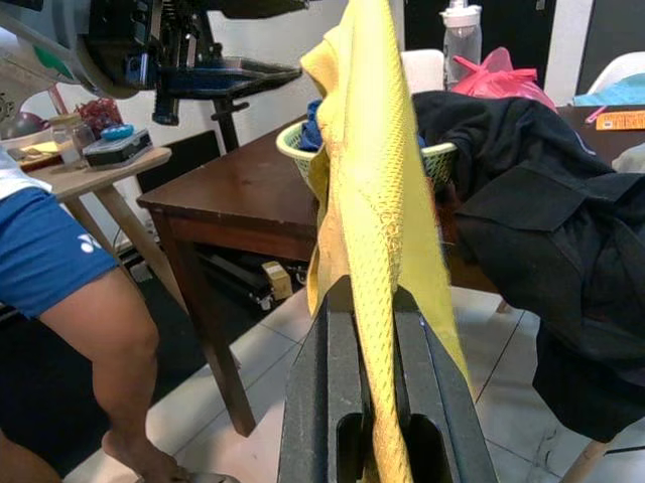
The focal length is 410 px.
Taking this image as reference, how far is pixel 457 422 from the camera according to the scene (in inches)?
2.55

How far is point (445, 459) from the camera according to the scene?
0.198 ft

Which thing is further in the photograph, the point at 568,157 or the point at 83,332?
the point at 83,332

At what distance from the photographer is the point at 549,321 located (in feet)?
1.301

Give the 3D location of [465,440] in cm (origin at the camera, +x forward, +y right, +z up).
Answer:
(6.3, 2.2, -3.3)

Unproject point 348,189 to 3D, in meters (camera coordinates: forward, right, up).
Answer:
(0.095, 0.006, 0.010)

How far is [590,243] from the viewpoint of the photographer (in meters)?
0.401

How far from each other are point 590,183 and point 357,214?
0.447 m

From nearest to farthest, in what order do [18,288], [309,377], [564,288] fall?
[309,377] < [564,288] < [18,288]

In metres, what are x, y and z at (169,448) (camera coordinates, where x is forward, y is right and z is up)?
(1.008, -0.387, -0.546)

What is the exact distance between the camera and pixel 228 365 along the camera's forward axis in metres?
0.919

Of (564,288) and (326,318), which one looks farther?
(564,288)

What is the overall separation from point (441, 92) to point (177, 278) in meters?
0.606

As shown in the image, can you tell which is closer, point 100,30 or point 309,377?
point 309,377

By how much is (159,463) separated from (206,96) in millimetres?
935

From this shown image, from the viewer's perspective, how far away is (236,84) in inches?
8.79

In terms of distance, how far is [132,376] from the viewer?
732 mm

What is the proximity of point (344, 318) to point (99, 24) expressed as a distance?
19.4cm

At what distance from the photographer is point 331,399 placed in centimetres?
6.5

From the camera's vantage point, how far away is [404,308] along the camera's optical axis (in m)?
0.080

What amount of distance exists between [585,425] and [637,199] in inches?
17.51

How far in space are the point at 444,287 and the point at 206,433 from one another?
42.38 inches

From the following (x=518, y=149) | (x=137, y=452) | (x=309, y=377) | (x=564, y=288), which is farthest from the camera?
(x=137, y=452)
